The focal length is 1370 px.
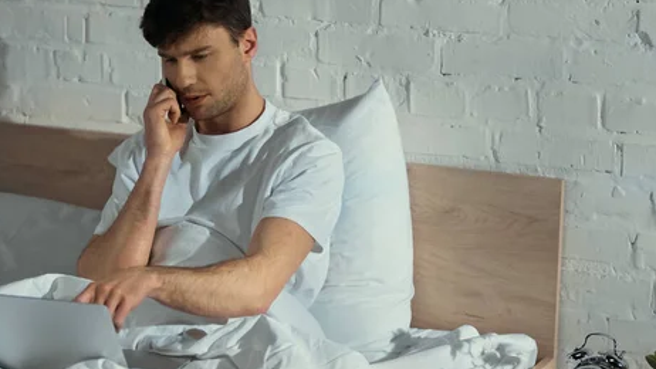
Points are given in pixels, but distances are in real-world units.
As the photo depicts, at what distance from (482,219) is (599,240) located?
23cm

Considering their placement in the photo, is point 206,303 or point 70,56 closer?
point 206,303

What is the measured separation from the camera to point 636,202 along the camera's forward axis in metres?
2.62

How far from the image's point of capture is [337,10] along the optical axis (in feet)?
9.30

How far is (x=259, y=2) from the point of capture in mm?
2912

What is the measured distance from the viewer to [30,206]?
2.97 m

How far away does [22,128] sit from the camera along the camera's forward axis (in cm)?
317

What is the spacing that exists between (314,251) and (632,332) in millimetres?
652

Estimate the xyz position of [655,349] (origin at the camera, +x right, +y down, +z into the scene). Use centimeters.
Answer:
(63, 32, 266)

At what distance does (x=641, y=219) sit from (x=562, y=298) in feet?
0.75

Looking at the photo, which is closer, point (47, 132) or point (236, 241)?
point (236, 241)

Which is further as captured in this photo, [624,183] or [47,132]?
[47,132]

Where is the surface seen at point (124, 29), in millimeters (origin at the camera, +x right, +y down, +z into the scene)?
(-457, -349, 3067)

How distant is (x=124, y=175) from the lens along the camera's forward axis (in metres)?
2.62

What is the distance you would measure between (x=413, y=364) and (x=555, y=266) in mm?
414

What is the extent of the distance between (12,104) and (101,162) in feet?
1.02

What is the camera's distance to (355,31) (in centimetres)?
282

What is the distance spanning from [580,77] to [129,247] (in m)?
0.92

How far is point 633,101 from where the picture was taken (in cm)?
260

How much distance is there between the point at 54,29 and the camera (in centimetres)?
314

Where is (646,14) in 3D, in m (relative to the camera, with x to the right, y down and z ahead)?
(0.59, -0.32, 2.57)
